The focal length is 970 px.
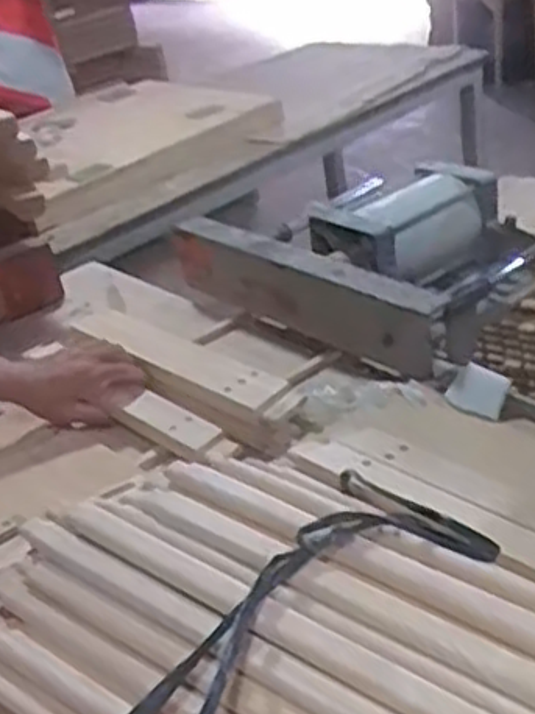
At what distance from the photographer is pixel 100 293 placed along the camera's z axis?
61.58 inches

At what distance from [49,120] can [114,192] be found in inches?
13.59

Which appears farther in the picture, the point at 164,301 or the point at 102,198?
the point at 102,198

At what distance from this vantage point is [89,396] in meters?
1.200

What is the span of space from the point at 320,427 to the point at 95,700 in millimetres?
482

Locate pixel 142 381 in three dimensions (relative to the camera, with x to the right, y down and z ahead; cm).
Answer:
(-15.5, 3.1, 122.2)

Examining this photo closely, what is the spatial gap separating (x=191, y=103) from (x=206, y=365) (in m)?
1.234

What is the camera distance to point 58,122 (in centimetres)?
233.7

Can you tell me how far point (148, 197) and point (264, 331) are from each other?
0.851 meters

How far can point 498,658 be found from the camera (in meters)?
0.617

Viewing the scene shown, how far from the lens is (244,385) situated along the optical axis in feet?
3.789

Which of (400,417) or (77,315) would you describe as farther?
(77,315)

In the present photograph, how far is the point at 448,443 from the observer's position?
103.1 centimetres

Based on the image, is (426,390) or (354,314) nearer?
(426,390)

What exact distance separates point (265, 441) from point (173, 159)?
125.2 cm

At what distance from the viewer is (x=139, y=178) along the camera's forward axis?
2.116 meters

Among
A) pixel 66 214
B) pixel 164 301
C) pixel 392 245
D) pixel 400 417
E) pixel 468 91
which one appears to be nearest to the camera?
pixel 400 417

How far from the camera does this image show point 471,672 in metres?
0.612

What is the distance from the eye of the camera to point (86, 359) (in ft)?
3.894

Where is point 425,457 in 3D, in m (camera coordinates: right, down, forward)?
(0.162, 0.103, 0.992)

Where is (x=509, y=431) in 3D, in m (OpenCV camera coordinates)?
(0.269, 0.082, 1.073)

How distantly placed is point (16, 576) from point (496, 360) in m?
1.596

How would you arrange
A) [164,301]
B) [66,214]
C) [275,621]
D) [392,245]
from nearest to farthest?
[275,621] → [392,245] → [164,301] → [66,214]
